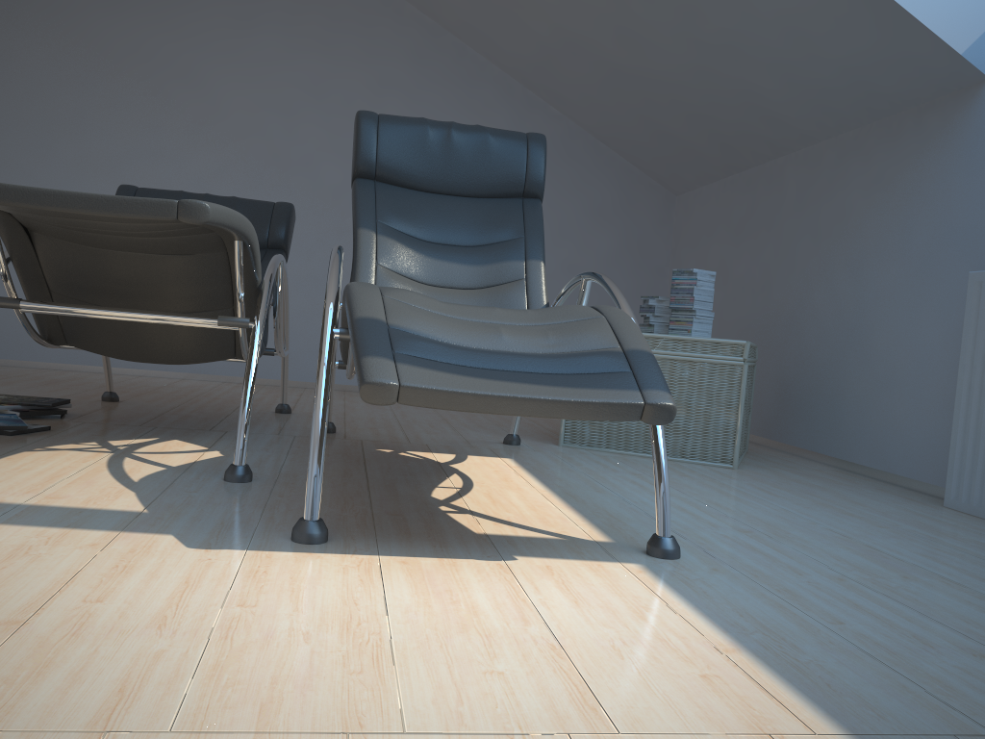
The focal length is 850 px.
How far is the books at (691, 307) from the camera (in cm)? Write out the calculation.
Endpoints: (693, 268), (690, 336)
Actual size ~ 29.2 cm
Size in the image = sqrt((693 - 690)**2 + (336 - 268)**2) = 68 px
Depth = focal length * actual size / size in the image = 850 * 29.2 / 68 = 365.0 cm
